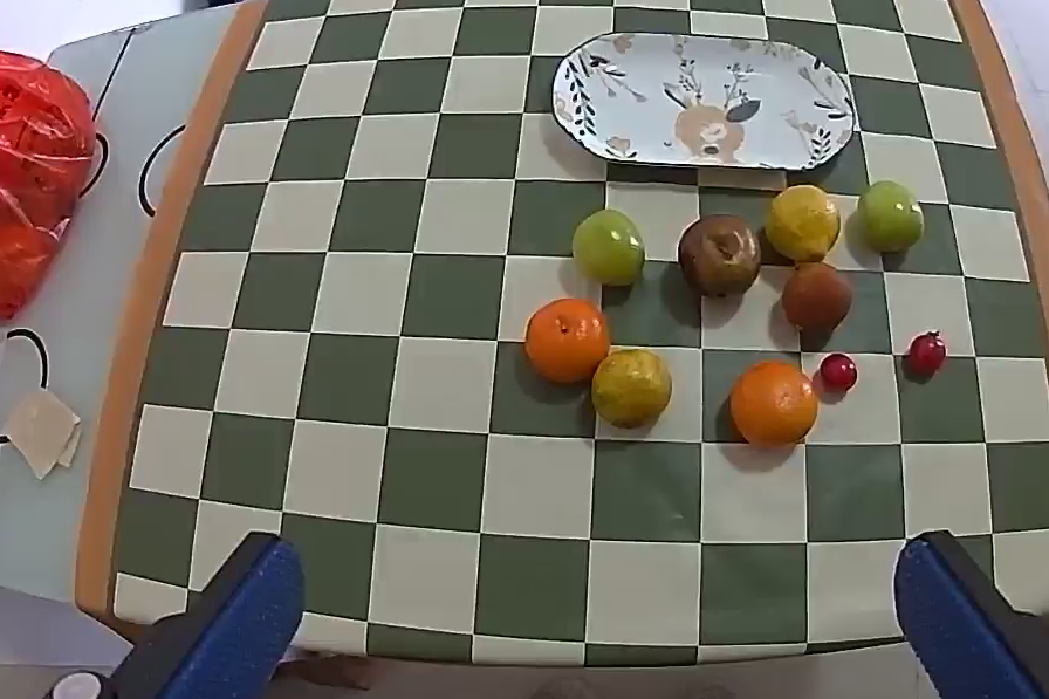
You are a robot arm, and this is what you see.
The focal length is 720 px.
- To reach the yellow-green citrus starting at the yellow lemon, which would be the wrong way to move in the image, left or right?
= right
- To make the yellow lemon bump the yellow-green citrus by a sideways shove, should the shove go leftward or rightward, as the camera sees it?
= leftward
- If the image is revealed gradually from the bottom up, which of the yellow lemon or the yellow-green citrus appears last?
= the yellow lemon
